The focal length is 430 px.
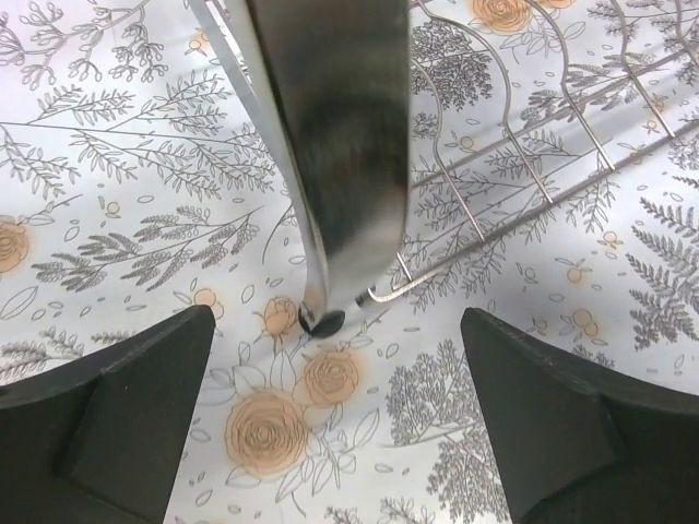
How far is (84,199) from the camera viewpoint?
0.218 metres

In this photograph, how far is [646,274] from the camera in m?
0.244

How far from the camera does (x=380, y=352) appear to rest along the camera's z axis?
21.9 centimetres

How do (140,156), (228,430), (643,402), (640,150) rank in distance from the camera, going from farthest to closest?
(640,150), (140,156), (228,430), (643,402)

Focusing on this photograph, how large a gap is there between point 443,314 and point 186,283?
13.4 cm

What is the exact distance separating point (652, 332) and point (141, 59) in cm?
32.5

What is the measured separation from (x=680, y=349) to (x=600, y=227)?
81 mm

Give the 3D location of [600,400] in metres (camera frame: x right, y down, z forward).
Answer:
(0.044, 0.023, 0.072)

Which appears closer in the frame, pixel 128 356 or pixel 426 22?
pixel 128 356

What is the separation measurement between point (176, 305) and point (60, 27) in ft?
0.560

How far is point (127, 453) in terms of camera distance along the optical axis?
9.3 cm

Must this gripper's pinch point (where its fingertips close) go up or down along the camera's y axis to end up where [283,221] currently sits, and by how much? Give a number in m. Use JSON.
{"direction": "up", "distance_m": 0.042}

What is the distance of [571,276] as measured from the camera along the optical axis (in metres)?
0.239

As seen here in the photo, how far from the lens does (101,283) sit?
21.1 cm

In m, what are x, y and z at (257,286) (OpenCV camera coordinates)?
(-0.043, 0.010, 0.219)

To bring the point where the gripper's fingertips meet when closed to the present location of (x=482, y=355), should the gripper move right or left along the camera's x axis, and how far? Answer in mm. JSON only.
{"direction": "right", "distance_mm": 45}

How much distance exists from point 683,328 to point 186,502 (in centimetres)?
27.9

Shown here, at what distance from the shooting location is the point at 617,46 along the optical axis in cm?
27.4

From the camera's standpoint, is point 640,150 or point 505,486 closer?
point 505,486

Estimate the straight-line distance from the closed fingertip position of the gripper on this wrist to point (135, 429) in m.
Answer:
0.072

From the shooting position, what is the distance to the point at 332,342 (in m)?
0.218

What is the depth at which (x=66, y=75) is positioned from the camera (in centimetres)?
23.0

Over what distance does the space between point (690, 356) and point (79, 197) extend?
34.2 centimetres

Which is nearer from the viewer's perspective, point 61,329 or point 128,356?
point 128,356

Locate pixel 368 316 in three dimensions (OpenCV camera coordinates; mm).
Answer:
(14, 26, 222)

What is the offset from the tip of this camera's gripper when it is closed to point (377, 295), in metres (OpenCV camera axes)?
(0.020, -0.003, 0.075)

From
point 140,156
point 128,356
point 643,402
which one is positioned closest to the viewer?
point 643,402
